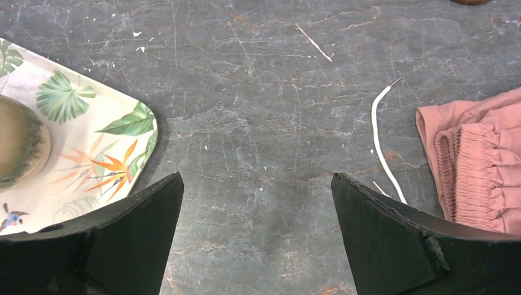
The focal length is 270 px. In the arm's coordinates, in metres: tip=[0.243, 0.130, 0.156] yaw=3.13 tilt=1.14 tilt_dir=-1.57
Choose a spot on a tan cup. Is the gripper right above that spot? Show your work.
Tan cup: at (24, 132)
Where the gripper would land: (262, 197)
Error right in the picture ≈ -0.216 m
Error up in the picture ≈ 0.054 m
Picture right, in the arm's axes = (cos(yaw), sin(yaw)) = (cos(3.13), sin(3.13)) = (-1.000, 0.012)
Picture up, in the arm's axes = (-sin(yaw), cos(yaw)) = (-0.012, -1.000)
Move = error right × picture right + error up × picture up = -0.216 × (-1.000, 0.012) + 0.054 × (-0.012, -1.000) = (0.215, -0.057) m
New position = tip + move = (0.243, 0.130) + (0.215, -0.057) = (0.458, 0.073) m
Distance to move = √(0.215² + (-0.057)²) = 0.222 m
Lined up (within 0.02 m)? 0.222 ≥ 0.02, so no
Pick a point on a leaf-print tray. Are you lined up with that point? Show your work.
Leaf-print tray: at (102, 124)
Where the gripper would land: (262, 197)
Error right in the picture ≈ -0.190 m
Error up in the picture ≈ 0.086 m
Picture right, in the arm's axes = (cos(yaw), sin(yaw)) = (cos(3.13), sin(3.13)) = (-1.000, 0.012)
Picture up, in the arm's axes = (-sin(yaw), cos(yaw)) = (-0.012, -1.000)
Move = error right × picture right + error up × picture up = -0.190 × (-1.000, 0.012) + 0.086 × (-0.012, -1.000) = (0.189, -0.088) m
New position = tip + move = (0.243, 0.130) + (0.189, -0.088) = (0.432, 0.042) m
Distance to move = √(0.189² + (-0.088)²) = 0.208 m
Lined up (within 0.02 m)? 0.208 ≥ 0.02, so no
